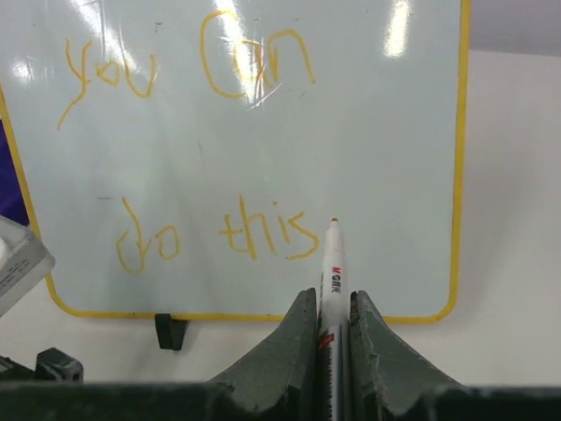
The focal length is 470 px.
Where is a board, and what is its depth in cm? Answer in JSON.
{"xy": [226, 116], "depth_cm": 35.1}
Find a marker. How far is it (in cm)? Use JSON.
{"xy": [333, 307], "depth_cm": 13.1}
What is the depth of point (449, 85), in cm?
30.7
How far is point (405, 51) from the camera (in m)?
0.307
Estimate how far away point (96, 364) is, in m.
0.403
